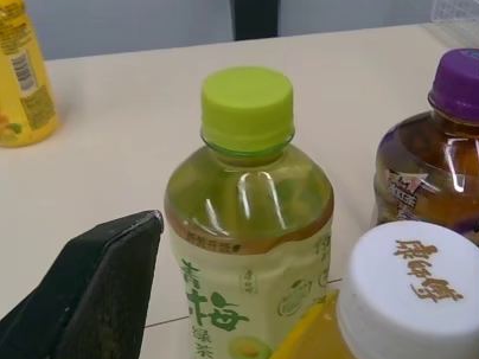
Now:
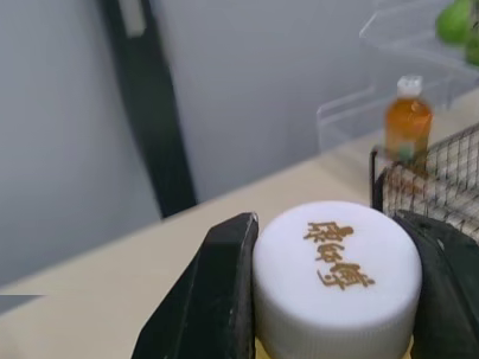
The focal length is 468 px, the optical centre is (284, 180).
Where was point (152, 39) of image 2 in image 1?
out of view
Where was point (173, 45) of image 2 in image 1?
out of view
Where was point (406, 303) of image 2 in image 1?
on the gripper
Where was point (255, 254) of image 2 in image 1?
on the gripper
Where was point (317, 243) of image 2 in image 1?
moved
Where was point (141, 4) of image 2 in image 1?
out of view
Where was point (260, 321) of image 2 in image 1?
on the gripper
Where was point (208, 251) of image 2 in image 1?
on the gripper
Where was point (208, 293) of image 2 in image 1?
on the gripper
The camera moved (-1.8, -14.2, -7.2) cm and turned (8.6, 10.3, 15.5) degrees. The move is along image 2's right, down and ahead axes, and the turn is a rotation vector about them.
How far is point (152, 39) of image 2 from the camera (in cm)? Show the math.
In image 1: out of view, so can't triangulate
Estimated depth: about 62.9 cm
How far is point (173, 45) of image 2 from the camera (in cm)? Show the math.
In image 1: out of view, so can't triangulate
Estimated depth: about 68.2 cm
